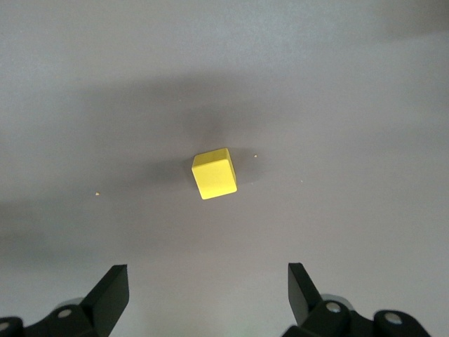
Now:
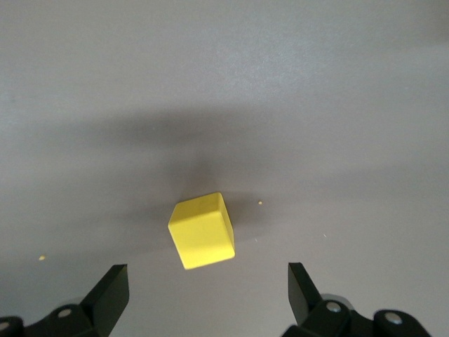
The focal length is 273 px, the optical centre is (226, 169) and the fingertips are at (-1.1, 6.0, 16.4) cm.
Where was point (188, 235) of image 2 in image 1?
[205, 176]
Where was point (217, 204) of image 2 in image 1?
[225, 156]
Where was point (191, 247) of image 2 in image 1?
[207, 184]
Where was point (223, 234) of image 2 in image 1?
[230, 175]
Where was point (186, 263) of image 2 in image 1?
[204, 195]
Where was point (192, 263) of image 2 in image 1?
[208, 195]
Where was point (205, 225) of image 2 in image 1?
[217, 169]
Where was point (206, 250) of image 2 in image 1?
[218, 187]
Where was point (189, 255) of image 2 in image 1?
[206, 189]
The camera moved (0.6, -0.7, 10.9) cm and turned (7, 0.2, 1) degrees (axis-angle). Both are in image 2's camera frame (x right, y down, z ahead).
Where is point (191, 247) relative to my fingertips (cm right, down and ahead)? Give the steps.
Same point in image 1: (207, 184)
Lens distortion: small
Without the rotation = (207, 184) rotated by (-7, -0.2, -1) degrees = (206, 218)
Parallax in y = 218 - 247 = -29 px
Pixels from centre = 218 - 169 = 49 px
Depth = (focal length · move down - pixels from centre · move ahead) / parallax = (273 · (-0.7) - 49 · 10.9) / (-29) = (-191.1 - 534.1) / (-29) = -725.2 / (-29) = 25.0 cm
Right of the camera = (x - centre x) · depth / focal length = (191 - 226) · 25.0 / 273 = -3.2 cm
Down from the camera = (y - centre y) · depth / focal length = (247 - 169) · 25.0 / 273 = 7.1 cm
Offset = (right, down, depth) - fingertips = (-3.2, 7.1, 25.0) - (-1.1, 6.0, 16.4) = (-2.1, 1.1, 8.6) cm
If I closed now, would that point be between the fingertips? no
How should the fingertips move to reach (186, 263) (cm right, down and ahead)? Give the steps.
Same point in image 1: (204, 195)
Lens distortion: small
Without the rotation = (204, 195) rotated by (-7, -0.2, -1) degrees = (203, 230)
Parallax in y = 230 - 263 = -33 px
Pixels from centre = 230 - 169 = 61 px
Depth = (focal length · move down - pixels from centre · move ahead) / parallax = (273 · (-0.7) - 61 · 10.9) / (-33) = (-191.1 - 664.9) / (-33) = -856 / (-33) = 25.9 cm
Right of the camera = (x - centre x) · depth / focal length = (186 - 226) · 25.9 / 273 = -3.8 cm
Down from the camera = (y - centre y) · depth / focal length = (263 - 169) · 25.9 / 273 = 8.9 cm
Offset = (right, down, depth) - fingertips = (-3.8, 8.9, 25.9) - (-1.1, 6.0, 16.4) = (-2.7, 2.9, 9.5) cm
If I closed now, would that point be between the fingertips? no
